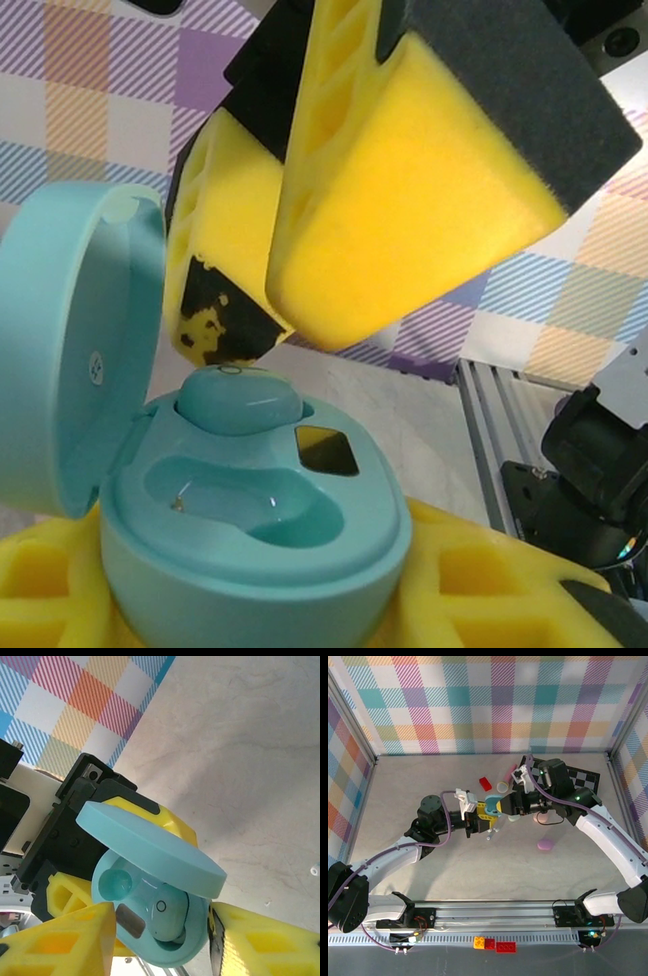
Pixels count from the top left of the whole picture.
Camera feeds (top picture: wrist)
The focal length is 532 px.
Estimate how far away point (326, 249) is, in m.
0.07
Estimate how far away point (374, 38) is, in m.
0.07
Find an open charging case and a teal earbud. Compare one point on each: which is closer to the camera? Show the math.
Open charging case: at (246, 567), depth ~ 5.0 cm
Teal earbud: at (236, 400), depth ~ 8.2 cm
Depths: 5.0 < 8.2
Closer: open charging case
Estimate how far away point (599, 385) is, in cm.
38.5
